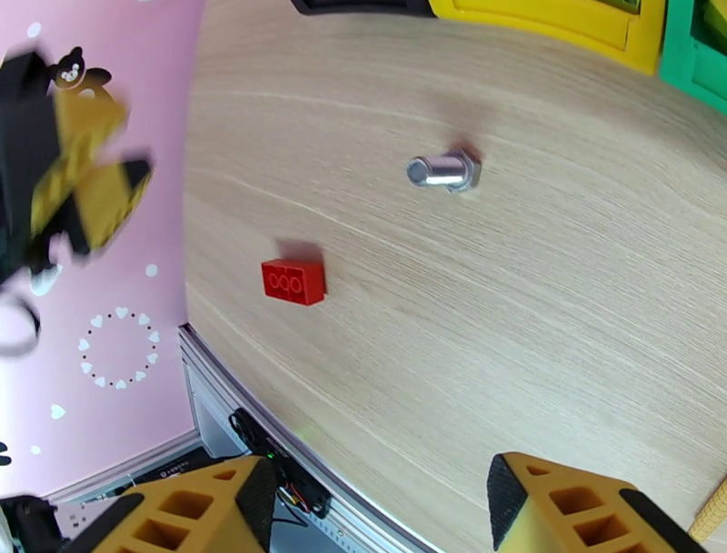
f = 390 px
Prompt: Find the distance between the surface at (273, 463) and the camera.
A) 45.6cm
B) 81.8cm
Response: A

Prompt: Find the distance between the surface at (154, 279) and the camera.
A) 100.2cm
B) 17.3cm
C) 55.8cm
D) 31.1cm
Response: C

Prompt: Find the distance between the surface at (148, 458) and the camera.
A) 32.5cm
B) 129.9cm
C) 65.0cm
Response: C

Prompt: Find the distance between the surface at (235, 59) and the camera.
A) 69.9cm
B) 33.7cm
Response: B

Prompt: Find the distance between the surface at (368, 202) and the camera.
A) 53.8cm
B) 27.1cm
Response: B

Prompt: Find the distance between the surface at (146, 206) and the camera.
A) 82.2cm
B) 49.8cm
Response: B

